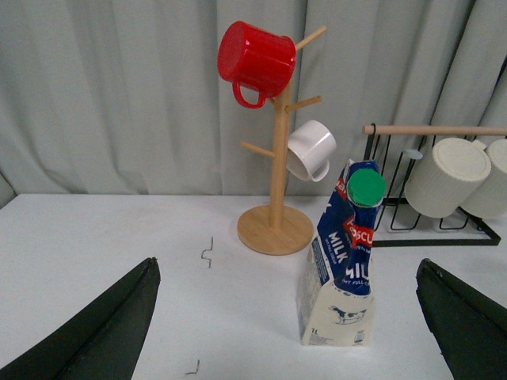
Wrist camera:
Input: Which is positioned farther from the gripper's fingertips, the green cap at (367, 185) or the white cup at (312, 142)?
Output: the white cup
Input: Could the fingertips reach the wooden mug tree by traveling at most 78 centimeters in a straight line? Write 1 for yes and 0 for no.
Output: 1
